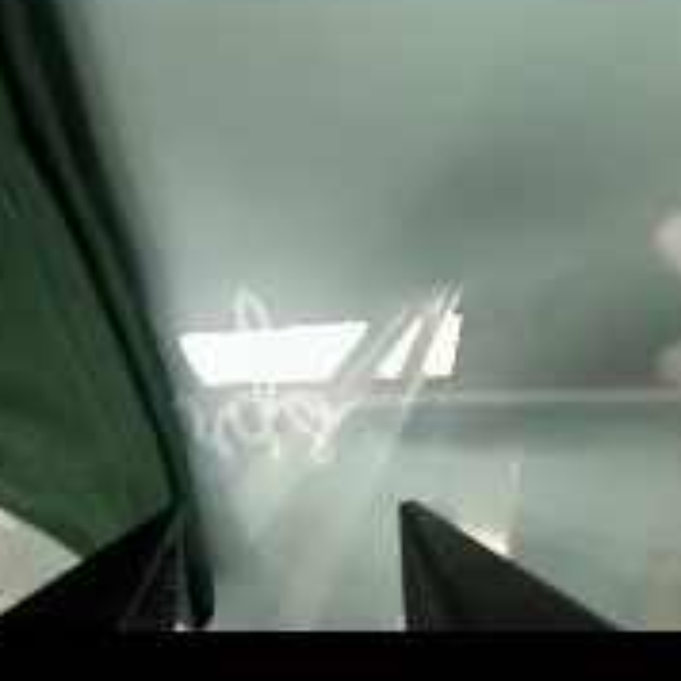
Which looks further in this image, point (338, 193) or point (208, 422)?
point (208, 422)

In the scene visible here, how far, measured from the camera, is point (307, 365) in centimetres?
18.8

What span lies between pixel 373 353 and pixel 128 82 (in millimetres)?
70

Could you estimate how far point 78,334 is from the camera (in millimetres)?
204

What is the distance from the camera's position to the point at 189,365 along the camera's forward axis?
0.677 feet

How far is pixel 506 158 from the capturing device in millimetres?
136

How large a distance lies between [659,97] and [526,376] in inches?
2.23

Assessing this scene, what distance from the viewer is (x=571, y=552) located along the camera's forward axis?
0.184 m

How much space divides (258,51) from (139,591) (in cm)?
9.2

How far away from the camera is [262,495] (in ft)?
0.741

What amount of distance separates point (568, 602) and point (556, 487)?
33 millimetres

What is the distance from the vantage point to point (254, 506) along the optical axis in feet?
0.758

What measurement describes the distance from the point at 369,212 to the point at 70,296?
81mm

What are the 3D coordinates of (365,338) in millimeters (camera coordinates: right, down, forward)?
(5, 0, 175)

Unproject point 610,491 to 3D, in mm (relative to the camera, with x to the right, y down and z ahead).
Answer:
(51, 29, 169)

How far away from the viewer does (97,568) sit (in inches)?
5.85

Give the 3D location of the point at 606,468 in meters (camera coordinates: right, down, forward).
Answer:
(0.049, 0.024, 0.165)

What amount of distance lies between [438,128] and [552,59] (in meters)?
0.021

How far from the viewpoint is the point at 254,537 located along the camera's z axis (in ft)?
0.787
